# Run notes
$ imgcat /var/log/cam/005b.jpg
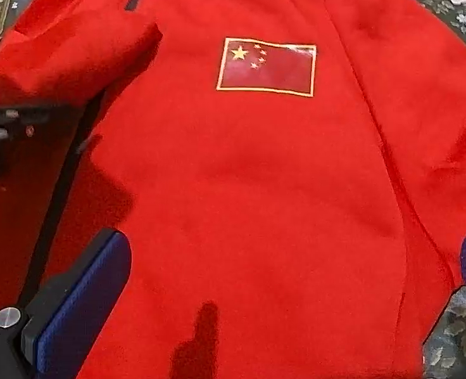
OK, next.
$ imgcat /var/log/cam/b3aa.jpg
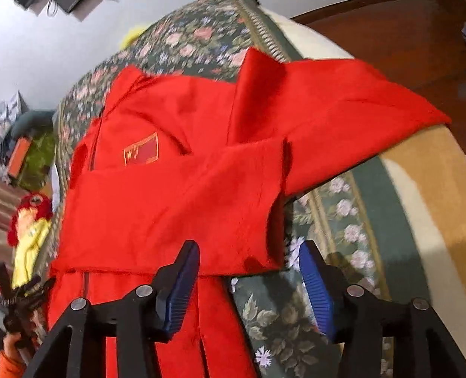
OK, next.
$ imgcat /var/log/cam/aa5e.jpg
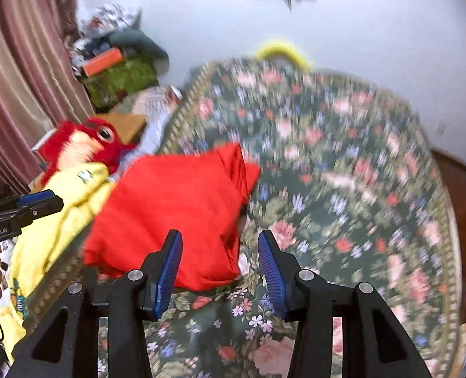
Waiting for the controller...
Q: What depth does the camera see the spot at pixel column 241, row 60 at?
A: 52.2 centimeters
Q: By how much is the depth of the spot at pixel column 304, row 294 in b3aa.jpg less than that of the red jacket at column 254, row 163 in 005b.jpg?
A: 5.6 centimeters
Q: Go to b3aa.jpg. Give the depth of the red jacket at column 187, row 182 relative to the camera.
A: 22.4 centimeters
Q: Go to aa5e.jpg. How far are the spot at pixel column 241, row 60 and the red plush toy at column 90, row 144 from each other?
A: 51.2 centimeters
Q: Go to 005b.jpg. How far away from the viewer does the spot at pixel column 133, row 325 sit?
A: 16.6 centimeters
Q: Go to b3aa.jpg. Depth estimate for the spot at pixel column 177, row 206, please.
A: 20.8 centimeters
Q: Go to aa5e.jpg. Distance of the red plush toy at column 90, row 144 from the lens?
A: 48.7 centimeters
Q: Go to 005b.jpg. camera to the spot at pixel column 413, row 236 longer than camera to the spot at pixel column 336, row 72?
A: no
